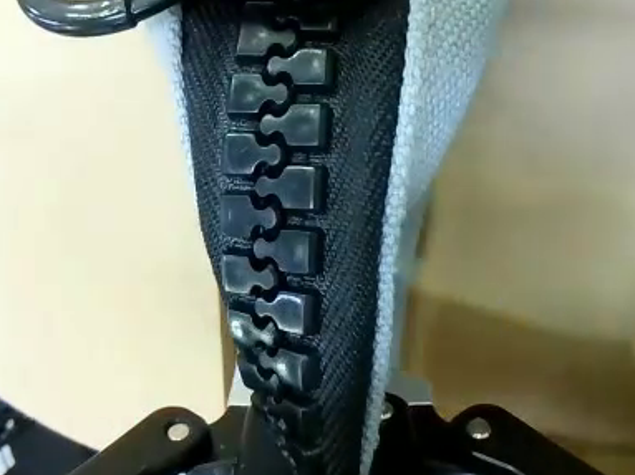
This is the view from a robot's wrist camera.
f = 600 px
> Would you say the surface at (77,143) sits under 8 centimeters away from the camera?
no
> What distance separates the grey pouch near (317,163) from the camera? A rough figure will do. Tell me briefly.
7 centimeters or so.
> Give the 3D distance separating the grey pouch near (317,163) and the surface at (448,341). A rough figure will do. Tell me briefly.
Around 22 centimeters, point to point.
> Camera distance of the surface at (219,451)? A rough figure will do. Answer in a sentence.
The camera is 10 centimeters from the surface at (219,451).
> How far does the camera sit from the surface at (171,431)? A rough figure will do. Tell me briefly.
About 10 centimeters.
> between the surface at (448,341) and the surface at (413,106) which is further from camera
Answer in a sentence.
It would be the surface at (448,341).
